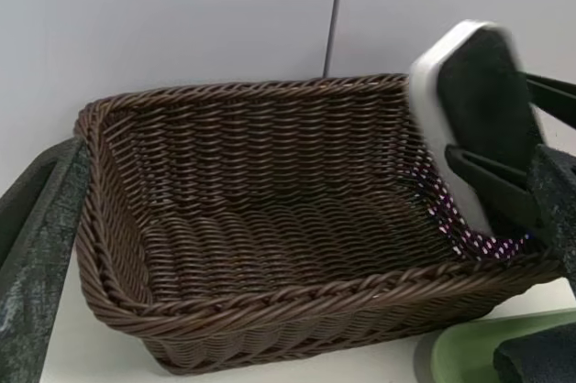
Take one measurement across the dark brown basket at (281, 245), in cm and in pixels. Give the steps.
Actual span ≈ 18.8 cm
Edges: (292, 82), (331, 349)
Span in pixels = √((331 - 292)² + (349 - 82)²) = 270 px
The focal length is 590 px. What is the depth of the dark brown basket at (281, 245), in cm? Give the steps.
Depth = focal length × actual span / span in pixels = 590 × 18.8 / 270 = 41.1 cm
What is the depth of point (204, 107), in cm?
42.3
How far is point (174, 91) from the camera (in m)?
0.421
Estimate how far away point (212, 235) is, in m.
0.441
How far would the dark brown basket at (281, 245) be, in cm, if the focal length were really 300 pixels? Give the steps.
Depth = focal length × actual span / span in pixels = 300 × 18.8 / 270 = 20.9 cm
